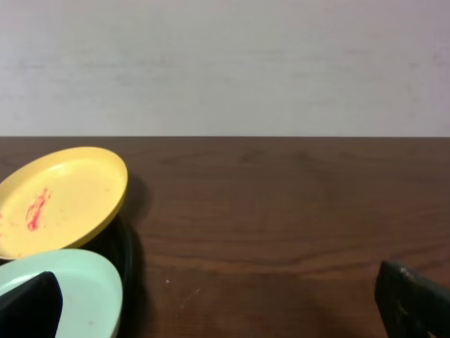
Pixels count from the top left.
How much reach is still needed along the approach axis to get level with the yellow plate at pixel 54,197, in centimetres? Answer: 28.4 centimetres.
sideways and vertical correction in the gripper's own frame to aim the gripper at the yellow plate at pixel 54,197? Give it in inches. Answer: Left 7.8 inches / down 4.8 inches.
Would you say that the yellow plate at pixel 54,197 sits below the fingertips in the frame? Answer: No.
